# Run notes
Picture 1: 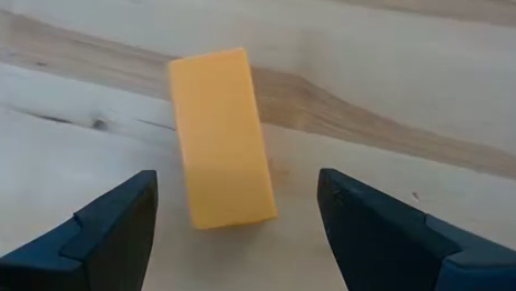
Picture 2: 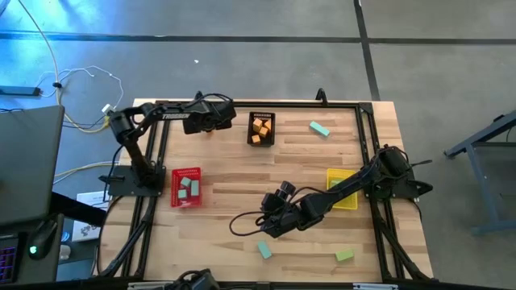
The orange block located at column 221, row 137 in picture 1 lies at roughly 5 inches from the camera.
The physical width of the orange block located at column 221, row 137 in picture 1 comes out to 1 inch.
